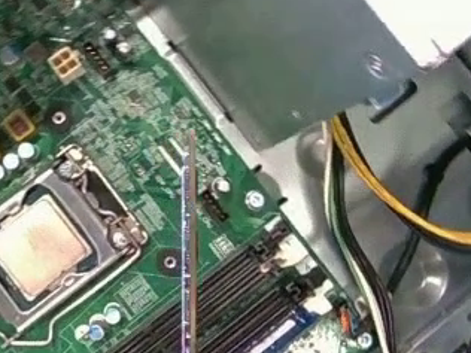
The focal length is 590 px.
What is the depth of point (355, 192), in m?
0.26
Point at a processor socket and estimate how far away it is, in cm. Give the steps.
Position in the image: (63, 236)
Edge pixels: (8, 200), (84, 296)
Apparent size = √((84 − 8)² + (296 − 200)²) = 122 px
True size ≈ 4.9 cm
Distance from the camera = focal length × true size / apparent size = 590 × 4.9 / 122 = 23.7 cm
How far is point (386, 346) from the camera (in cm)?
23.1
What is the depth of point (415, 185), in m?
0.26
